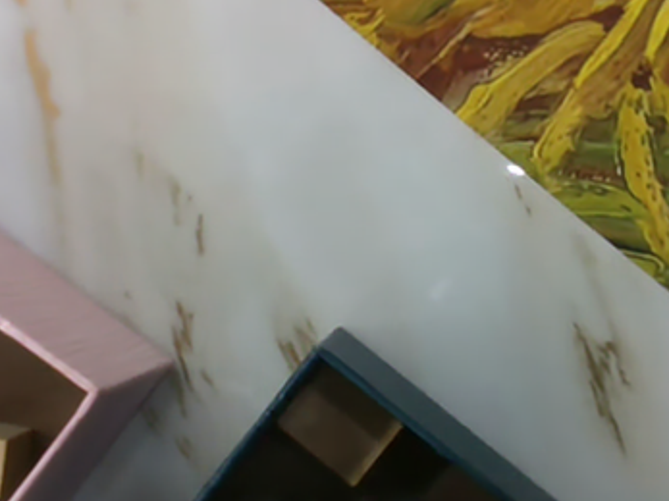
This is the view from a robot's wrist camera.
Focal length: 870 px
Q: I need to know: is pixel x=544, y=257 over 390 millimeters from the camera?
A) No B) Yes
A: A
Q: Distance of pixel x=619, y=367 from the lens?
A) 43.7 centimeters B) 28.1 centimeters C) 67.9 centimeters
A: B
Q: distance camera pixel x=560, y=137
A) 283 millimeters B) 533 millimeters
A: A
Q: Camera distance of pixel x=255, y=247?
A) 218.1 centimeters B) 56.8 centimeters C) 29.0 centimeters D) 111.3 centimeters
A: C
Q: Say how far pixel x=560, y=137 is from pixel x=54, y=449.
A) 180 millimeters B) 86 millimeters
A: A
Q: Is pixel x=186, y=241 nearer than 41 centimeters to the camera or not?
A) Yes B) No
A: A
